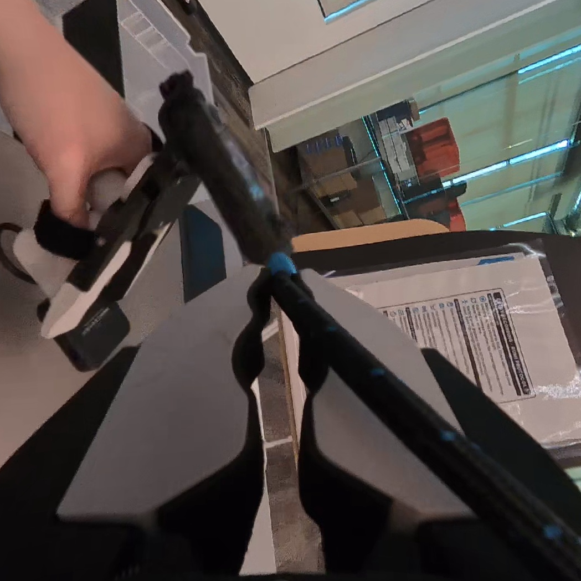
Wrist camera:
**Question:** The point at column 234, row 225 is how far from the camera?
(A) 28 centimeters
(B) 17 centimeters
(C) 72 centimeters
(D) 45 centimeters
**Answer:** A

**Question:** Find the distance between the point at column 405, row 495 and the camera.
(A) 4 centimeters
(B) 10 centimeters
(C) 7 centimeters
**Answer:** C

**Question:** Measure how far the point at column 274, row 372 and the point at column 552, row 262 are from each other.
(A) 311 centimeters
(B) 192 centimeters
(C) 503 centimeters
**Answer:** B

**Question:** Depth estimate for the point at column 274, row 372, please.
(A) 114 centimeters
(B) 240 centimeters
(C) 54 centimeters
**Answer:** B

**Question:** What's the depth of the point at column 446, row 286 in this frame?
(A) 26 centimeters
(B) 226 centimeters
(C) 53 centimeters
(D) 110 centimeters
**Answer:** C

